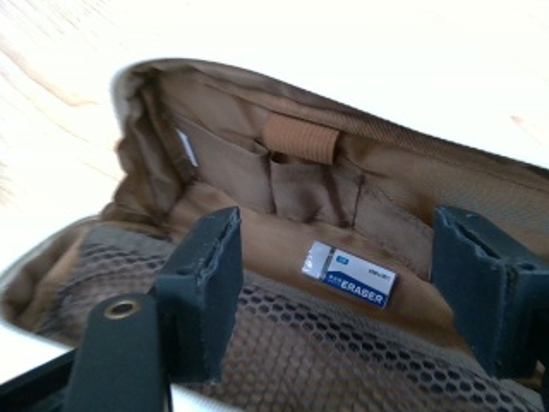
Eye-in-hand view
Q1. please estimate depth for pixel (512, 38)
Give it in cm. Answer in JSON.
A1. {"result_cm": 22.7}

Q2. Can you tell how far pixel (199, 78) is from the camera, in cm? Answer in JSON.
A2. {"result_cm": 12.3}

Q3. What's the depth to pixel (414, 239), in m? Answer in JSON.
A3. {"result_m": 0.149}

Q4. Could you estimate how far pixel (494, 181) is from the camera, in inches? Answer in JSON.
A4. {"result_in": 4.1}

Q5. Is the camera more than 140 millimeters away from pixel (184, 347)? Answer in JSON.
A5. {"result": false}

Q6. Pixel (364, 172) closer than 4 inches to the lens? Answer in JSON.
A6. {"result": false}

